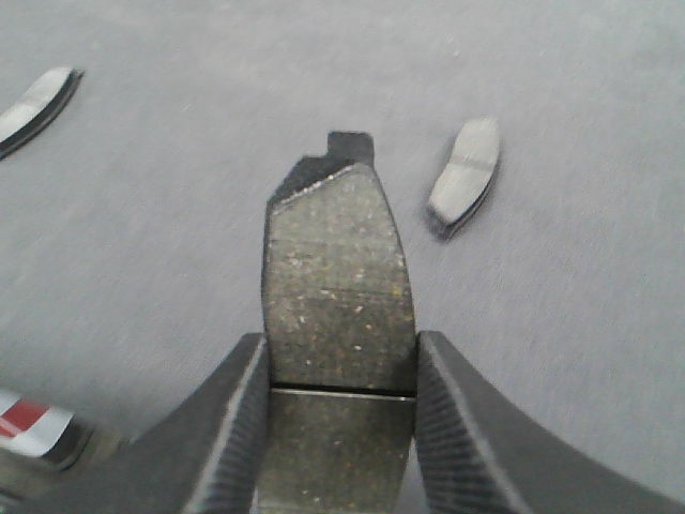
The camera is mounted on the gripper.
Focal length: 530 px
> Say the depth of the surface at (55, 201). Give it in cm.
approx. 42.0cm
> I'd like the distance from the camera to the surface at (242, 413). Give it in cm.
approx. 9.0cm
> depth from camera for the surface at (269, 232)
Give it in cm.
approx. 11.7cm
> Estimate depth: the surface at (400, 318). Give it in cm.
approx. 11.8cm
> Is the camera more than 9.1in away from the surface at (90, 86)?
yep
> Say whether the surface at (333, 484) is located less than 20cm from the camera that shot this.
yep
